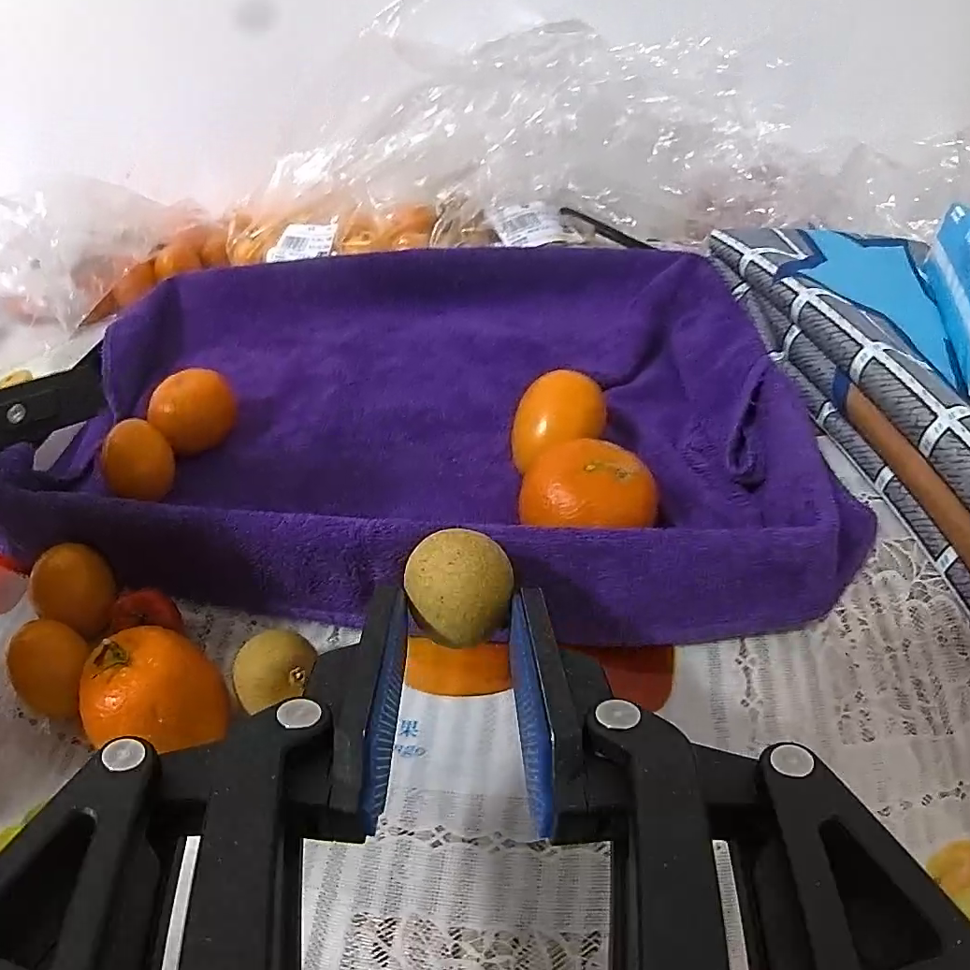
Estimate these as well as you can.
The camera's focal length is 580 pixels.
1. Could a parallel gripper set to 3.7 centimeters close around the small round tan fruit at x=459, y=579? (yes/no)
Yes
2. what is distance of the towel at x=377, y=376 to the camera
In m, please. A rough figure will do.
~0.27 meters
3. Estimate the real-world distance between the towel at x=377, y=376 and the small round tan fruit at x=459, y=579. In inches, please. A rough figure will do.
~7 inches
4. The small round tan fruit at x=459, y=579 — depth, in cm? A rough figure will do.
~11 centimeters
